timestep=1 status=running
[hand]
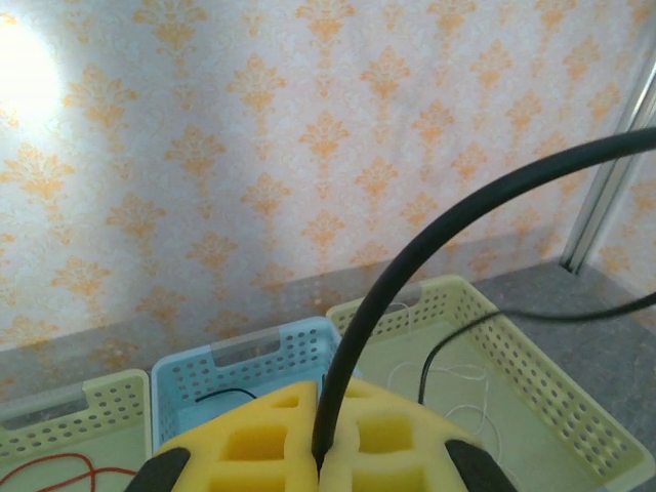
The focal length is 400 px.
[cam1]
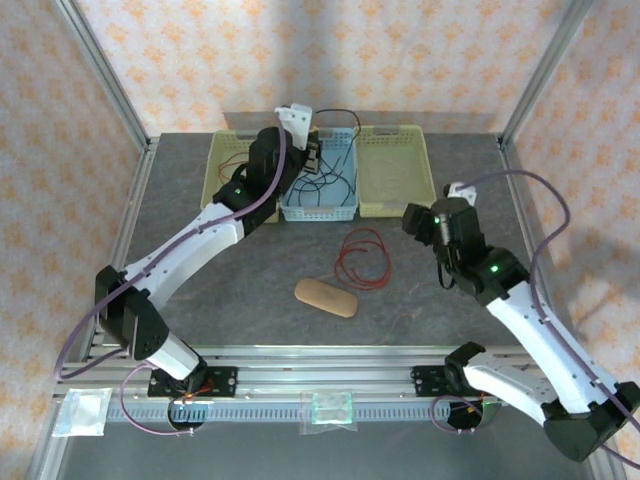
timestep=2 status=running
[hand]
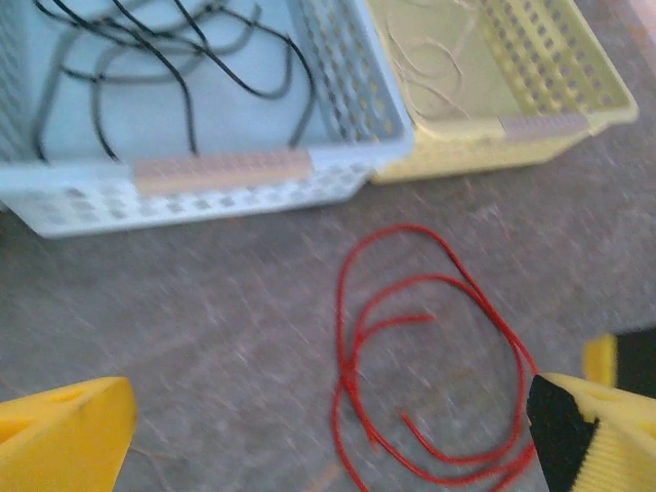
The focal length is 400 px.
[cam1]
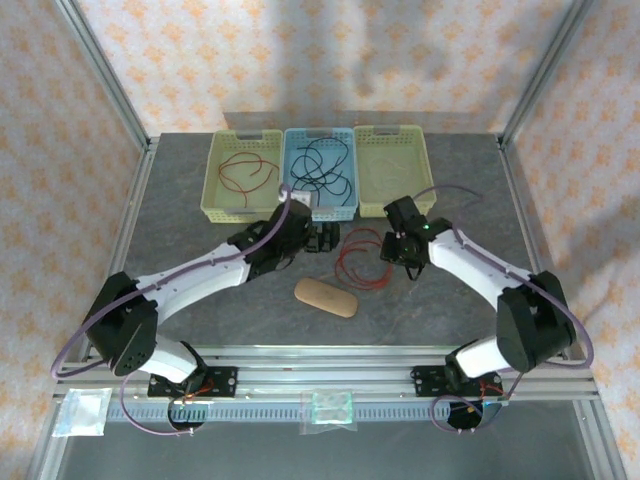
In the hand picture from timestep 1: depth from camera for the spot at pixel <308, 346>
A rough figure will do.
505 mm
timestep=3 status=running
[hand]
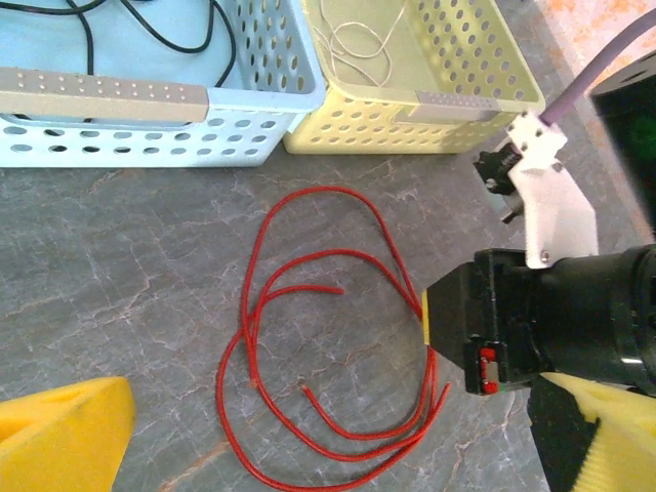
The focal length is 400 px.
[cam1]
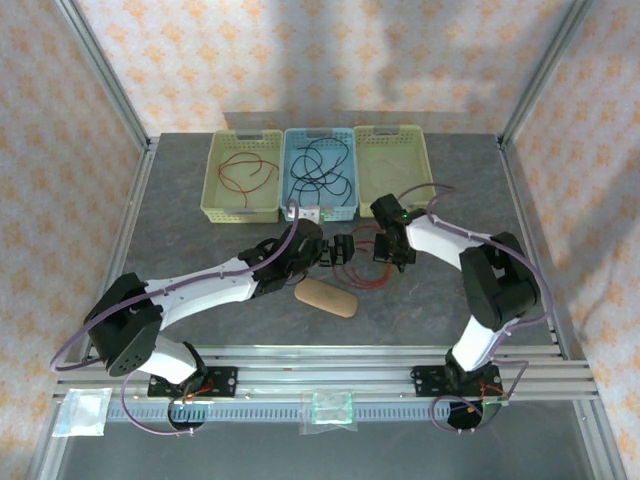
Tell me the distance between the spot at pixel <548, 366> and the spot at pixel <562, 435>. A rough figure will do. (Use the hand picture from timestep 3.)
110 mm
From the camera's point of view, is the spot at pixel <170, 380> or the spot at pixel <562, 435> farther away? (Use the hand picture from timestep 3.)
The spot at pixel <170, 380>
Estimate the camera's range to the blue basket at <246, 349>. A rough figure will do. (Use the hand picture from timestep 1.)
472 mm
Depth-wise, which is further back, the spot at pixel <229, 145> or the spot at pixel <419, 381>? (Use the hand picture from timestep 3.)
The spot at pixel <419, 381>
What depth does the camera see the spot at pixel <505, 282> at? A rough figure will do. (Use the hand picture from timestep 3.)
182 mm
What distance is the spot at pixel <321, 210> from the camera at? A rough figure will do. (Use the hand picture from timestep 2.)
284 mm
